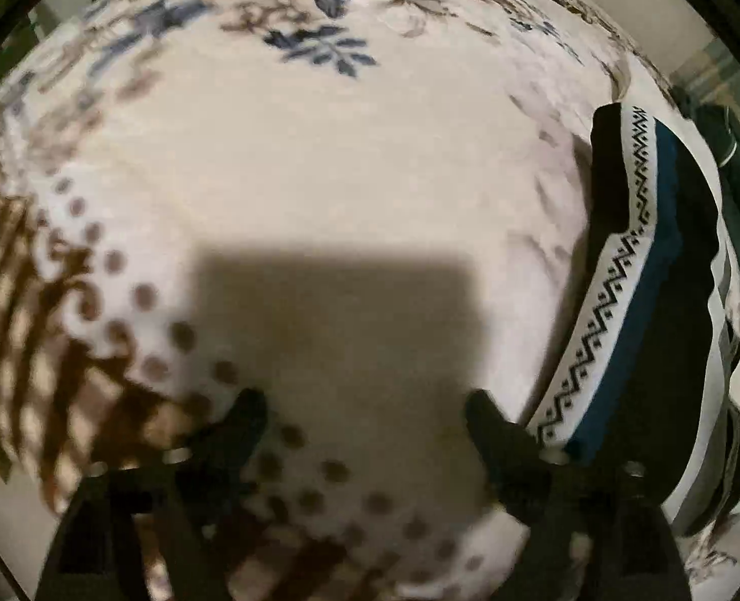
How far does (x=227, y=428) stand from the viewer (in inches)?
2.80

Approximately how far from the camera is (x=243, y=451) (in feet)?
0.231

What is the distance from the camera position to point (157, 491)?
2.10 inches

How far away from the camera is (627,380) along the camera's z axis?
3.87 inches

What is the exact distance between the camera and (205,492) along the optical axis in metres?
0.060

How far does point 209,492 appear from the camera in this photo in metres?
0.060

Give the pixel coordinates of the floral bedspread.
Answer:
(321, 168)

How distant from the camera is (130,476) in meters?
0.054

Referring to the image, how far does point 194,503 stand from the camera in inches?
2.21

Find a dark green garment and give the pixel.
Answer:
[735,168]

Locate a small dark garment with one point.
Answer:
[664, 289]
